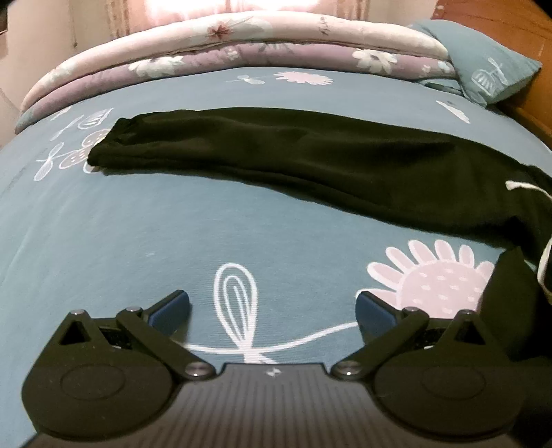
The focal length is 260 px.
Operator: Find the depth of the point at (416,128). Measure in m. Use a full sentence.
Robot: The estimated depth of the point at (416,128) from the camera is 0.353 m.
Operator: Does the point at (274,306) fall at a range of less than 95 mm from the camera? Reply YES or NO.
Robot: NO
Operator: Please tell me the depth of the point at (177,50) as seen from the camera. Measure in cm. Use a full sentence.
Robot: The camera is separated from the point at (177,50) by 62.4 cm.
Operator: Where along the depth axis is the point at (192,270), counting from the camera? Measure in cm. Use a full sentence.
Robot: Relative to the camera, the point at (192,270) sits at a depth of 16.7 cm.
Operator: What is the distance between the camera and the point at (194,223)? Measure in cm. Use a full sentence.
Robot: The point at (194,223) is at a depth of 19.8 cm.
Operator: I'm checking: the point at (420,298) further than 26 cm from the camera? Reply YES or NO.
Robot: NO
